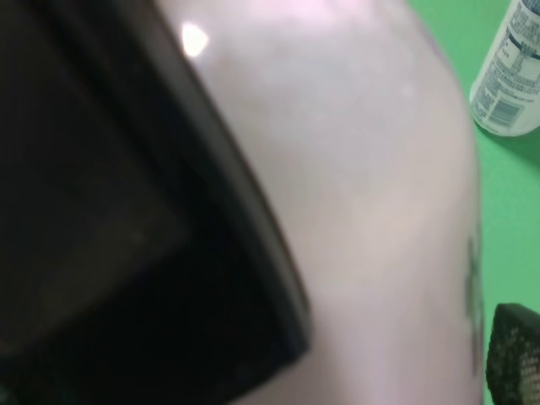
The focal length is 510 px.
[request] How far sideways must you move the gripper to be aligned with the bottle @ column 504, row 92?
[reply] 12.9 cm right.
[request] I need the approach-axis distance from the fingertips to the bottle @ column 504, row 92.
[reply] 19.1 cm.
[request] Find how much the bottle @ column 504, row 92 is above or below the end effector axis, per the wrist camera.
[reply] 2.3 cm up.
